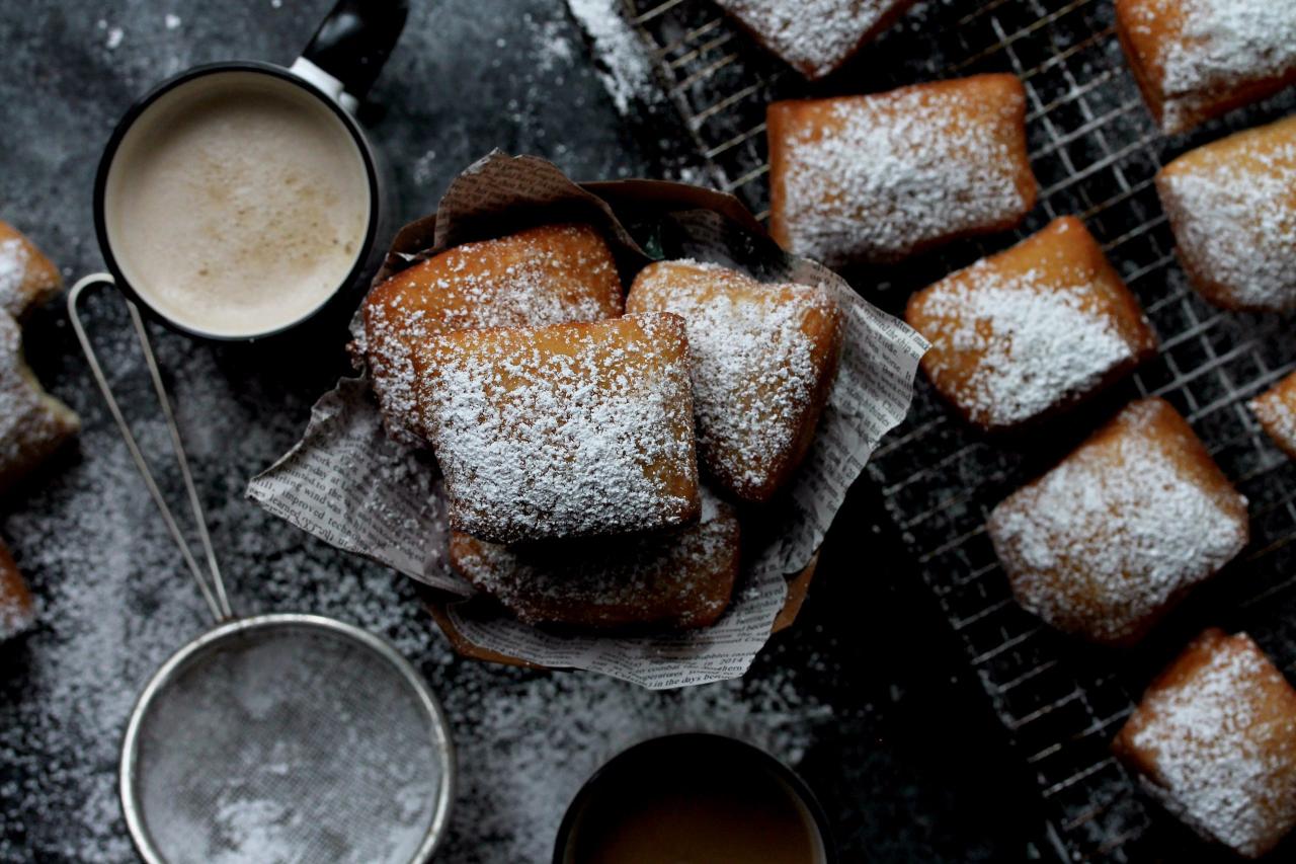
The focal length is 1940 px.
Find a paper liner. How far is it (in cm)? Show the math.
Position in the image: (408, 489)
Opposite edges: (253, 494), (916, 365)
Span in pixels = sqrt((916 - 253)^2 + (494 - 365)^2) = 675 px
Actual span ≈ 19.4 cm
Distance from the camera = focal length * actual span / span in pixels = 1940 * 19.4 / 675 = 55.8 cm
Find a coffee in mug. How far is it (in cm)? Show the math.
Position in the image: (237, 203)
Opposite edges: (124, 276), (348, 130)
Span in pixels = sqrt((348 - 124)^2 + (276 - 130)^2) = 267 px
Actual span ≈ 8.3 cm
Distance from the camera = focal length * actual span / span in pixels = 1940 * 8.3 / 267 = 60.3 cm
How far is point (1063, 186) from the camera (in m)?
0.618
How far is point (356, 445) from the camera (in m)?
0.561
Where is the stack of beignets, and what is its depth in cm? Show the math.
Position in the image: (597, 416)
Opposite edges: (369, 350), (788, 471)
Span in pixels = sqrt((788 - 369)^2 + (471 - 350)^2) = 436 px
Actual span ≈ 11.9 cm
Distance from the camera = focal length * actual span / span in pixels = 1940 * 11.9 / 436 = 52.9 cm
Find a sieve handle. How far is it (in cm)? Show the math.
Position in the image: (176, 444)
Opposite edges: (86, 278), (226, 618)
Span in pixels = sqrt((226 - 86)^2 + (618 - 278)^2) = 368 px
Actual span ≈ 12.0 cm
Distance from the camera = focal length * actual span / span in pixels = 1940 * 12.0 / 368 = 63.3 cm
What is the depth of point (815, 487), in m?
0.558
